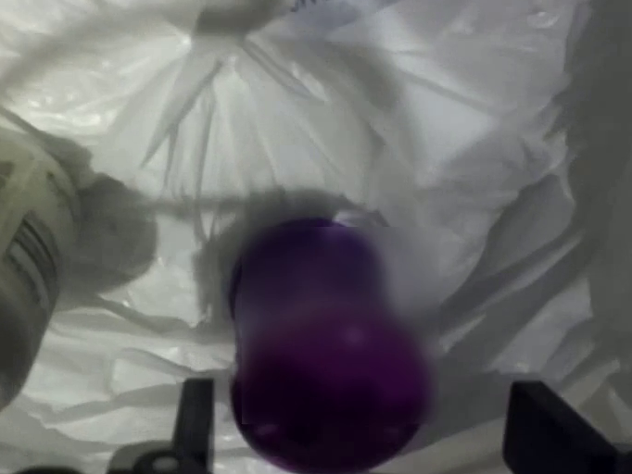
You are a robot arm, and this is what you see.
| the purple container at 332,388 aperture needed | 1.6 in |
